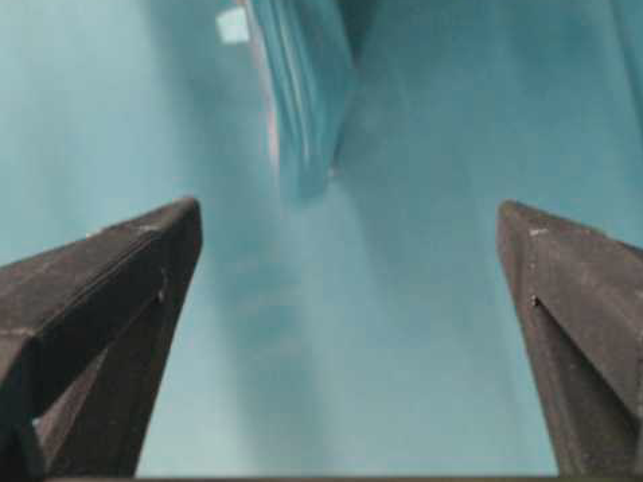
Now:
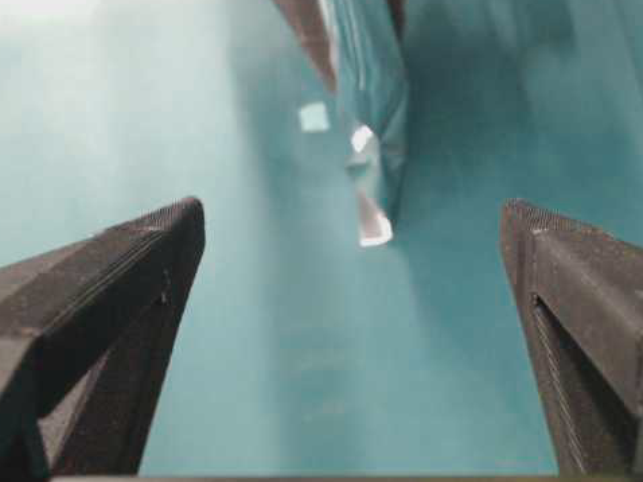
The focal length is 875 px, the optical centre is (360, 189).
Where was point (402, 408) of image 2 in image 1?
[350, 345]
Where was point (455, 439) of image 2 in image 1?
[405, 372]
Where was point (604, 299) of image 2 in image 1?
on the gripper
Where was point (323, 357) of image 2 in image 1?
[265, 298]
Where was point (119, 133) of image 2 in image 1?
[6, 52]
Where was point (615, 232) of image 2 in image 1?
[573, 148]
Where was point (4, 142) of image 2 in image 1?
out of view
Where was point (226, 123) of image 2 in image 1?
[133, 34]
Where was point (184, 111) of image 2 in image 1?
[81, 20]
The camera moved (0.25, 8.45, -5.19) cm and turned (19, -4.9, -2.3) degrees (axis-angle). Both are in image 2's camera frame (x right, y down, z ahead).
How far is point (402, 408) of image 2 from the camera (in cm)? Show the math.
In image 1: (350, 345)
Lens distortion: small
Corrected for the turn = (350, 345) rotated by (-19, 4.9, 2.3) degrees = (416, 678)
Parallax in y = 678 - 408 = 270 px
Pixels from centre = 678 - 189 = 489 px
Depth = (focal length * move down - pixels from centre * move ahead) / parallax = (875 * 8.45 - 489 * (-5.19)) / 270 = (7393.75 - (-2537.91)) / 270 = 9931.66 / 270 = 36.8 cm
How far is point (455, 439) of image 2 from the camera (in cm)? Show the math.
In image 1: (405, 372)
Lens distortion: small
Corrected for the turn = (405, 372) rotated by (-19, 4.9, 2.3) degrees = (478, 718)
Parallax in y = 718 - 439 = 279 px
Pixels from centre = 718 - 189 = 529 px
Depth = (focal length * move down - pixels from centre * move ahead) / parallax = (875 * 8.45 - 529 * (-5.19)) / 279 = (7393.75 - (-2745.51)) / 279 = 10139.26 / 279 = 36.3 cm
